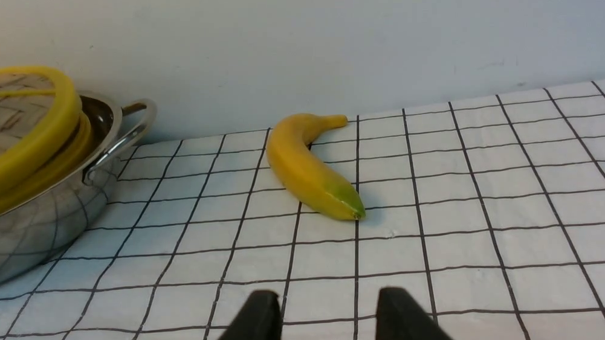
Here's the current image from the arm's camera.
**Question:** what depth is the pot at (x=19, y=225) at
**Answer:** Roughly 393 millimeters.

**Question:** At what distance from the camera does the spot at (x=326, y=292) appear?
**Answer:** Around 357 millimeters.

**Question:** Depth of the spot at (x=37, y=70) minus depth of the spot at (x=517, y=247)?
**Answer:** By about 126 millimeters.

